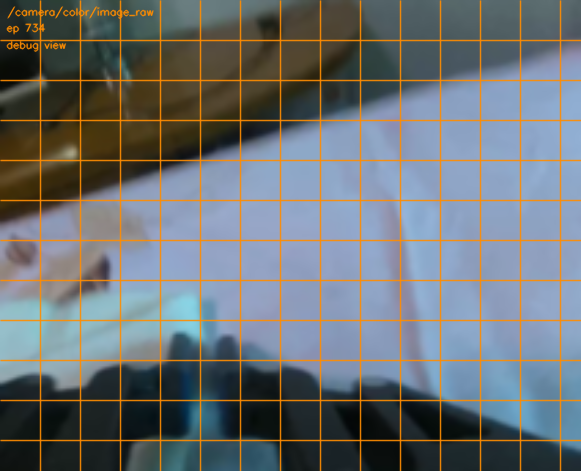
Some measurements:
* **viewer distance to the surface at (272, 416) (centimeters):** 10
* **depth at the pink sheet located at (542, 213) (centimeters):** 18
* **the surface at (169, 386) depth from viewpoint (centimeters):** 10
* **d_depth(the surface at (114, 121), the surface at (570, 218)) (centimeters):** 38
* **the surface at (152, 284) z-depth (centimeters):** 19
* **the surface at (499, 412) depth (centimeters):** 12
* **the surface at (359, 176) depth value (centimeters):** 23
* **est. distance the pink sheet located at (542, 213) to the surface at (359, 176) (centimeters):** 9
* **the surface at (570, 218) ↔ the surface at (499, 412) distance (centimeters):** 9
